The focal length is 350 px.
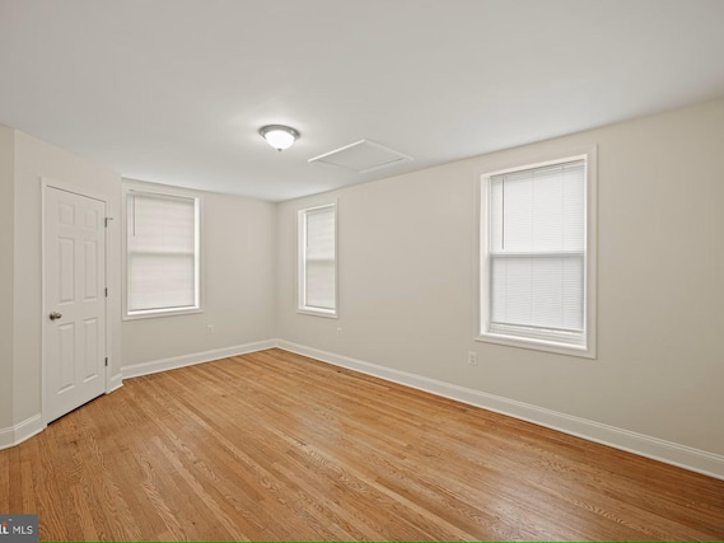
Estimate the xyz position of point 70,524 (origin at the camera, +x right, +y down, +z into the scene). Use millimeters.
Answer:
(-1540, 1336, 1803)

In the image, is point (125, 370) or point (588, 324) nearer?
point (588, 324)

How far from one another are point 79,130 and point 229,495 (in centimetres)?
294

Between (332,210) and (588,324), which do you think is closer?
(588,324)

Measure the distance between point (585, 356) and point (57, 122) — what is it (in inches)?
177

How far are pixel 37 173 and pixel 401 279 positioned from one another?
3559 mm

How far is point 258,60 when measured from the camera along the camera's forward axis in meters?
1.84

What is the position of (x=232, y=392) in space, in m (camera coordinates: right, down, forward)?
(-1.42, 1.32, 3.76)

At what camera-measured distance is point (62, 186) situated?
310cm

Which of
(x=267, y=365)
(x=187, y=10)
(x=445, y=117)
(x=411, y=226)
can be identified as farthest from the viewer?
(x=267, y=365)

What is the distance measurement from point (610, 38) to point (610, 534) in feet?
8.13

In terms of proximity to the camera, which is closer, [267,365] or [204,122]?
[204,122]

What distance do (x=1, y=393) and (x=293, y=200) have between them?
3994mm

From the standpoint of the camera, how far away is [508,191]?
3360 mm

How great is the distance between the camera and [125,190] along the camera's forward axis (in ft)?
13.9

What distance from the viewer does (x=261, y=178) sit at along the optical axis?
4.30 metres

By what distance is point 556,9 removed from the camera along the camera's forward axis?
1501mm

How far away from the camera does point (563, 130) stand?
280 cm

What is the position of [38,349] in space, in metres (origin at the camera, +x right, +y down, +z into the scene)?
(-2.73, 0.65, 2.88)

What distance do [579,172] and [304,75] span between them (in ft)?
7.79

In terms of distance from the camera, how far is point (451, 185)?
12.0ft

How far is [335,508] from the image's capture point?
1971 millimetres

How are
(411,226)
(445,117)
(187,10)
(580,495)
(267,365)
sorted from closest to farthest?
(187,10)
(580,495)
(445,117)
(411,226)
(267,365)
